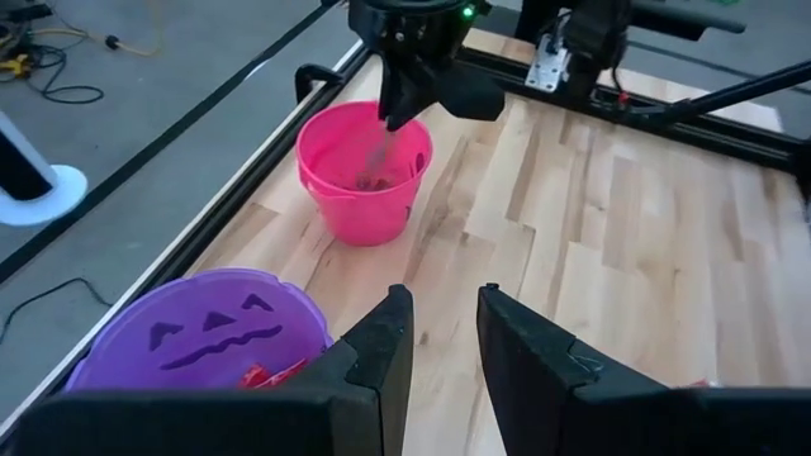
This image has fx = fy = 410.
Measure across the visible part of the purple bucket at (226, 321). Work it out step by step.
Real size ≈ 15.4 cm
Edges: (100, 332), (326, 324)
Size in pixels = √((326 - 100)² + (332 - 324)²) = 226 px
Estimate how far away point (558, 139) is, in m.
0.65
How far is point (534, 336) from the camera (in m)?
0.07
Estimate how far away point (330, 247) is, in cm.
49.5
